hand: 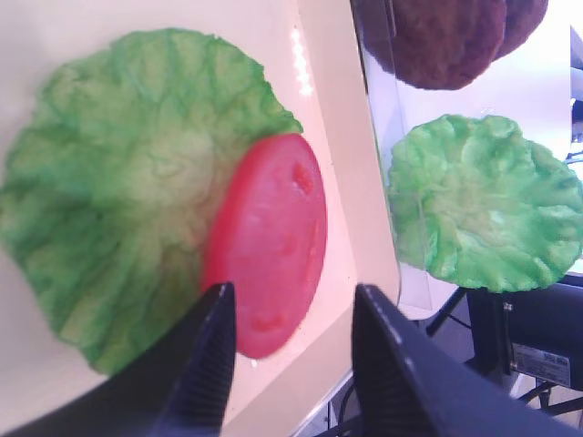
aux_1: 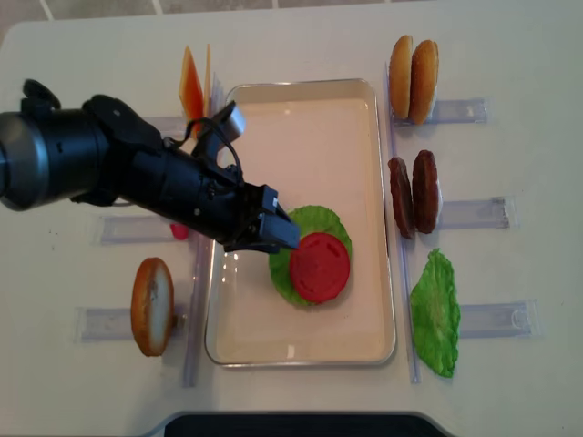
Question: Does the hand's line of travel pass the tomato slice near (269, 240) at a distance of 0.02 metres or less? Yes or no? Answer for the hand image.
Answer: yes

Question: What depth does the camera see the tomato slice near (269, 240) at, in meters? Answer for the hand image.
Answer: The depth of the tomato slice near (269, 240) is 0.157 metres.

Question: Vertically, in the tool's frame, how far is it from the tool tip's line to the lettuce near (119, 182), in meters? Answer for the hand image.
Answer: Viewed through the wrist-mounted camera, the lettuce near (119, 182) is displaced vertically from the gripper's boresight by 0.024 metres up.

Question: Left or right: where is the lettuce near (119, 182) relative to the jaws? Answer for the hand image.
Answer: The lettuce near (119, 182) is positioned to the gripper's left.

